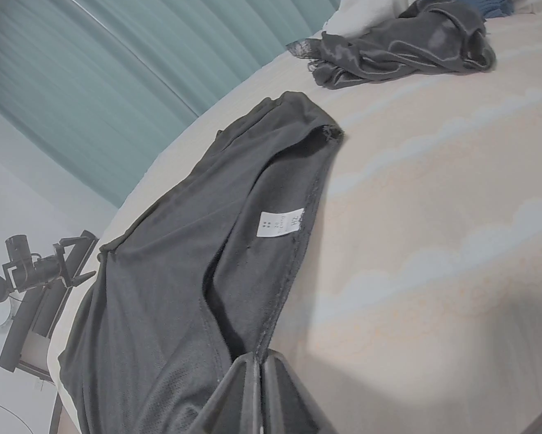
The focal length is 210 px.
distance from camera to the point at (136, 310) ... 18.7 cm
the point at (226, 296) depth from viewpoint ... 12.2 cm
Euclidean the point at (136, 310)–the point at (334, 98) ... 31.9 cm
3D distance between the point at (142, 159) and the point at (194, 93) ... 84.8 cm
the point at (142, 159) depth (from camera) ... 180.4 cm
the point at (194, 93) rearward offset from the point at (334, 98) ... 118.0 cm
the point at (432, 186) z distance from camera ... 9.5 cm
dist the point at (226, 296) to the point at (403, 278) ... 9.7 cm
